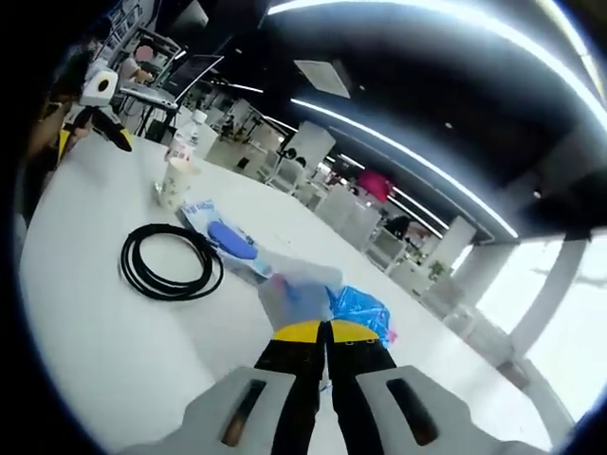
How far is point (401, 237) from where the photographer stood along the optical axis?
8.628 feet

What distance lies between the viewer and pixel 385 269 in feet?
8.848

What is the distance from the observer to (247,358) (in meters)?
0.176

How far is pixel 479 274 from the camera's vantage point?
3.854m

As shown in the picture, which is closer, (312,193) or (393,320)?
(393,320)

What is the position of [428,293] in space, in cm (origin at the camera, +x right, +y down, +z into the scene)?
(132.5, 78.7, 221.7)

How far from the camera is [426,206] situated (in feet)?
16.371

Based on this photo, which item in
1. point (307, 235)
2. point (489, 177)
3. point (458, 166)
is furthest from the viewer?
point (458, 166)

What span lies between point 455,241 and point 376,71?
4.804m

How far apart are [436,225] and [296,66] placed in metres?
5.248

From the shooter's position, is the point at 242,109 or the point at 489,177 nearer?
the point at 489,177

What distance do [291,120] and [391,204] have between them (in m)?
3.543

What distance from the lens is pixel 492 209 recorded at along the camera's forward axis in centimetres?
312.3

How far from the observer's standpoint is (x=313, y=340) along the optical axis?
0.086m

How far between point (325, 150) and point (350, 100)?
1643 millimetres

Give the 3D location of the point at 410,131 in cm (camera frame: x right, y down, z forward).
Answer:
(160.7, -183.9, 315.5)

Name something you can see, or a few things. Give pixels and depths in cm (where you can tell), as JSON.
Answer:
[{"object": "crumpled bag", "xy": [356, 308], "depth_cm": 13.4}, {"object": "cable", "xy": [171, 262]}]

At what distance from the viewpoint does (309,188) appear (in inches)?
142.27
